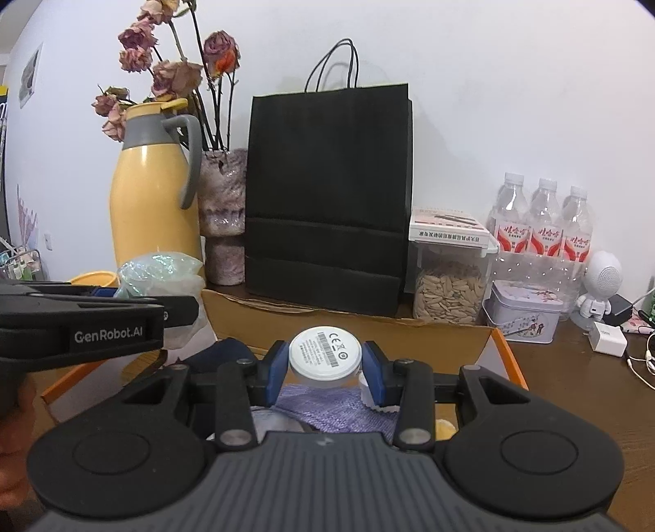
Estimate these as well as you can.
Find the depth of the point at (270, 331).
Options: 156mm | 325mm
325mm
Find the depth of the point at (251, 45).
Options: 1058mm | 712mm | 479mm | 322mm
479mm
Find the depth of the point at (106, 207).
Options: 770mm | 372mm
770mm
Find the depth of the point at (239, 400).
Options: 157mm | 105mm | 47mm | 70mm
70mm
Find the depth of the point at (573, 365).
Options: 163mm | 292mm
292mm
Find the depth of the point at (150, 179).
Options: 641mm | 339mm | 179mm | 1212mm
339mm
